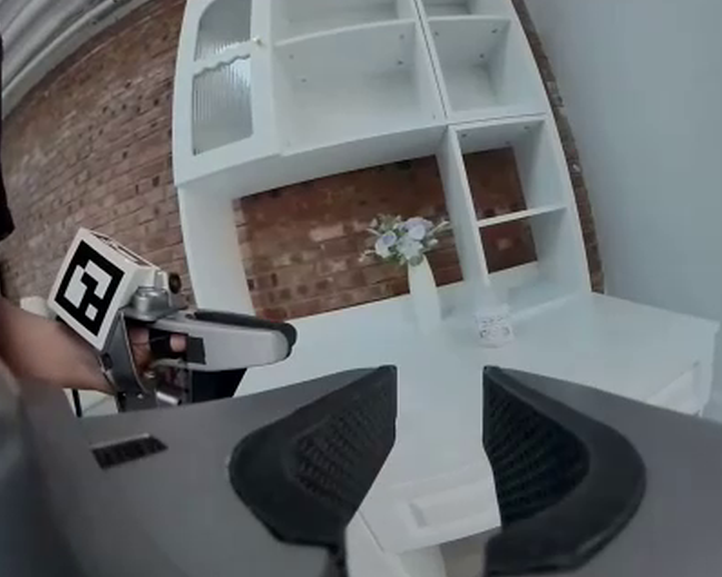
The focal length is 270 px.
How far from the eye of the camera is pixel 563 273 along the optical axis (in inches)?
25.50

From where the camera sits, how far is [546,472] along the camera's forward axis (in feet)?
0.213

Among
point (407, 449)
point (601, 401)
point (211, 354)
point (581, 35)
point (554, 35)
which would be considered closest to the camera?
point (601, 401)

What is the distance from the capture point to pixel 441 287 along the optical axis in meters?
0.849

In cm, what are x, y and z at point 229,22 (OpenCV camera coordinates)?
(-44.3, -72.8, 57.1)

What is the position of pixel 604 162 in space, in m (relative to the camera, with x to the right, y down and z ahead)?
(0.810, -0.405, 0.617)

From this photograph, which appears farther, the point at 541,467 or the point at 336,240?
the point at 336,240

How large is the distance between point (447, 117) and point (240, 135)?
514 millimetres

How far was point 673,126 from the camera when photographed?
1.031 feet

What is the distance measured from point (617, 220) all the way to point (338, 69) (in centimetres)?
108.6

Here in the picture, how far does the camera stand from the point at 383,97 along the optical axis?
776 mm

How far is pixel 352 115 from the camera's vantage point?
2.628 feet

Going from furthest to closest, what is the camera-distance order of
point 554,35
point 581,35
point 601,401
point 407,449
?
point 554,35 → point 581,35 → point 407,449 → point 601,401

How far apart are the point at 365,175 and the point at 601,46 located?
2.999ft

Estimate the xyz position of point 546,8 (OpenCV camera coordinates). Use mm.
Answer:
(649, -1065, 539)

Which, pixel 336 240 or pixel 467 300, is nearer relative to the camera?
pixel 467 300

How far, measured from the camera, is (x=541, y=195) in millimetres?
650

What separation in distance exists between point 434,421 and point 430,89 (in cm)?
72.4

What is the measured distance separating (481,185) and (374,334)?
24.62 inches

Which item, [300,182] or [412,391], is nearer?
[412,391]

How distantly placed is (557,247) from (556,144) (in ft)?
0.979

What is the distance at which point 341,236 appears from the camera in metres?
0.944

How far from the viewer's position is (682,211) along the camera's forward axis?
379 millimetres
